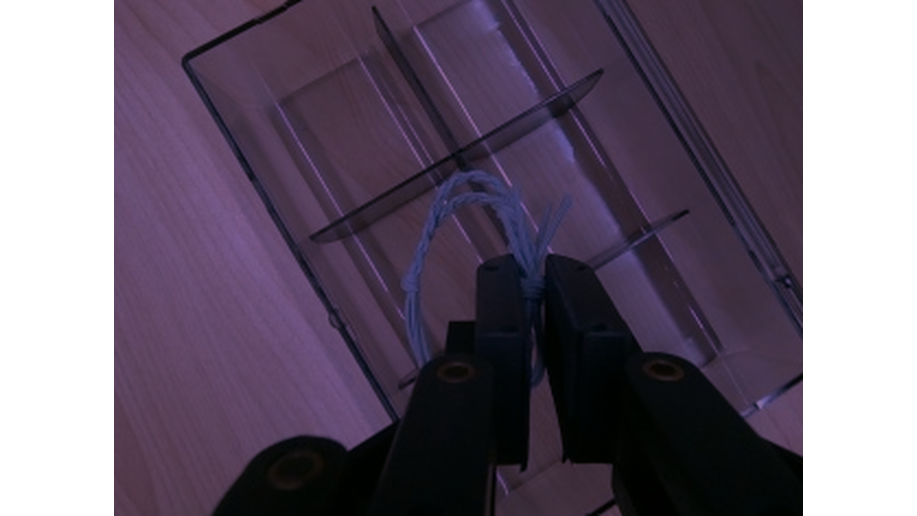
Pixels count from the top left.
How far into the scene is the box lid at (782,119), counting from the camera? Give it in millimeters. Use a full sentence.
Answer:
The image puts the box lid at (782,119) at a depth of 190 mm.
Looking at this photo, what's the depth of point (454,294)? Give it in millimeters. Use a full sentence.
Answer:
Point (454,294) appears at a camera distance of 187 mm.
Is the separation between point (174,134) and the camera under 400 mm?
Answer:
Yes
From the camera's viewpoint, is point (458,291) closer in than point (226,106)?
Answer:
No
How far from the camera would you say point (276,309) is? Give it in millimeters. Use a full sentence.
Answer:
The distance between the camera and point (276,309) comes out to 186 mm.
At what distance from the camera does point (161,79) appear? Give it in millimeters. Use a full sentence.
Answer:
In camera coordinates, point (161,79) has a depth of 192 mm.
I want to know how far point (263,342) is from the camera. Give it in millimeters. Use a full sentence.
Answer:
The camera sees point (263,342) at a depth of 185 mm.
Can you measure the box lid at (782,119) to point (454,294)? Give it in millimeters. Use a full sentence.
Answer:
Going straight from the box lid at (782,119) to point (454,294) covers 155 mm.
